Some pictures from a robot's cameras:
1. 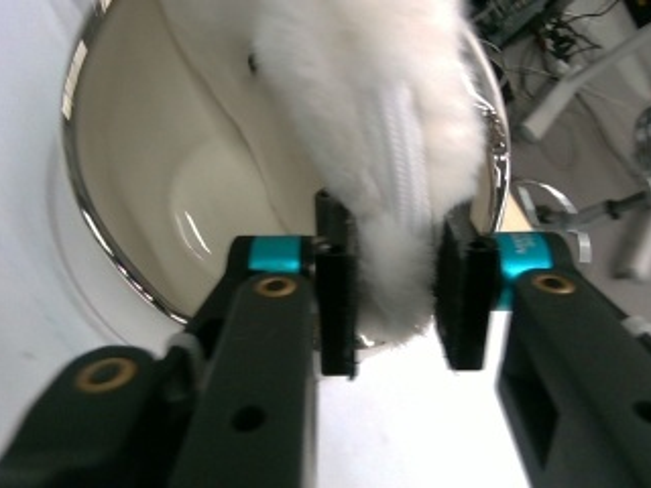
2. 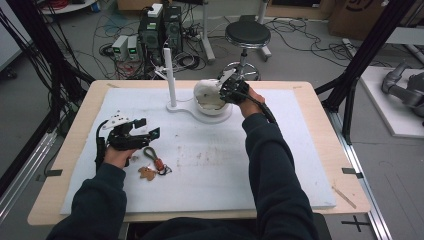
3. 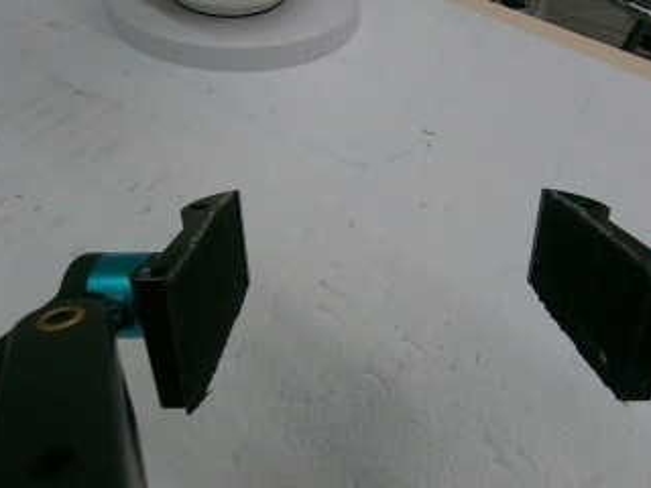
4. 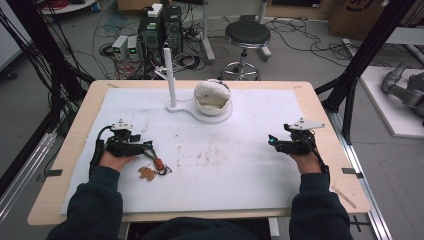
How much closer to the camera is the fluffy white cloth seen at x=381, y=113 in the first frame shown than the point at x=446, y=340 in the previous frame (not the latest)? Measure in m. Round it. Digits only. 0.07
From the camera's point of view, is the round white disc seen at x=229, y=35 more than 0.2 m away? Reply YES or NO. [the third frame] YES
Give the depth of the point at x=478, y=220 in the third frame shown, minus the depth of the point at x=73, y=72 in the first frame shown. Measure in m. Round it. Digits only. 0.08
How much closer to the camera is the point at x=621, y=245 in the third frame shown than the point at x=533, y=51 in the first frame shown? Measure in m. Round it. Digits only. 1.45
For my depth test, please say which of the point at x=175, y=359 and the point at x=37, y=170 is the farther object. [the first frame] point at x=37, y=170
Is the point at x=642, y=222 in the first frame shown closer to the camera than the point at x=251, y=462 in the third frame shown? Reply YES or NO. NO
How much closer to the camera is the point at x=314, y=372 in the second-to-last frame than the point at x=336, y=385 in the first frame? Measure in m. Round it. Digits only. 0.05
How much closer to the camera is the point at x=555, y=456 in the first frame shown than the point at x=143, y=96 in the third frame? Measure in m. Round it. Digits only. 0.18
